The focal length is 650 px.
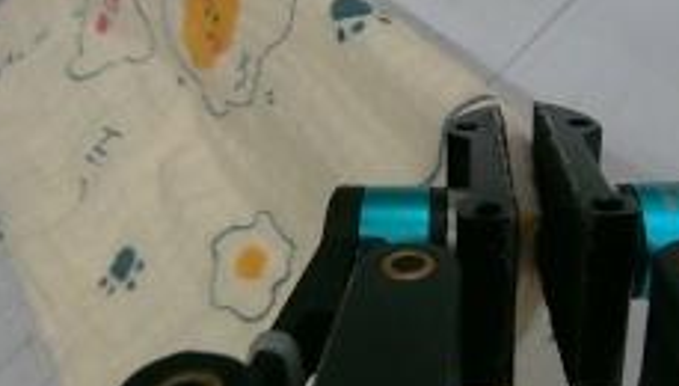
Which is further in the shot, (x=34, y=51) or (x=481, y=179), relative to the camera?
(x=34, y=51)

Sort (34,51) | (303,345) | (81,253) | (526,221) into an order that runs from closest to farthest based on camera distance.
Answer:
(303,345)
(526,221)
(81,253)
(34,51)

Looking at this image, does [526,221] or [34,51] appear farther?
[34,51]

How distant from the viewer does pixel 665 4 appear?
0.484 feet

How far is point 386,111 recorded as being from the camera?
16.3 cm

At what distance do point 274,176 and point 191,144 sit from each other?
4.3 centimetres

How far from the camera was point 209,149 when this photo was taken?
219 millimetres

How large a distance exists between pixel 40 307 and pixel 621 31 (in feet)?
0.626

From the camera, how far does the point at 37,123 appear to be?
0.266 metres

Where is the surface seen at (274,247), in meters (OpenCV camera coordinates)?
(-0.017, 0.015, 0.189)

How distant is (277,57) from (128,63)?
0.290ft

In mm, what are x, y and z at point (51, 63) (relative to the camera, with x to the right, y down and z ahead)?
(-113, -53, 277)

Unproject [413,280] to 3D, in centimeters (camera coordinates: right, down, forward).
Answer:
(0.8, 0.9, 6.8)

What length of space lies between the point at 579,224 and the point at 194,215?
0.501 ft

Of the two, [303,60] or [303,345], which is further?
[303,60]

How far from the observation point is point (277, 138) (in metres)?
0.193

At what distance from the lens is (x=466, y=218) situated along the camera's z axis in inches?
3.01

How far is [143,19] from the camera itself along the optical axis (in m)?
0.248

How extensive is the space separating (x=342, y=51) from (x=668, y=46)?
83 millimetres

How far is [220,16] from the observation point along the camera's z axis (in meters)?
0.211

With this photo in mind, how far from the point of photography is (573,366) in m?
0.082

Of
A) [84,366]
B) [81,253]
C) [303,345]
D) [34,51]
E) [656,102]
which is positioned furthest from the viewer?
[34,51]

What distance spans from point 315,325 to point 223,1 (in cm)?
15.6
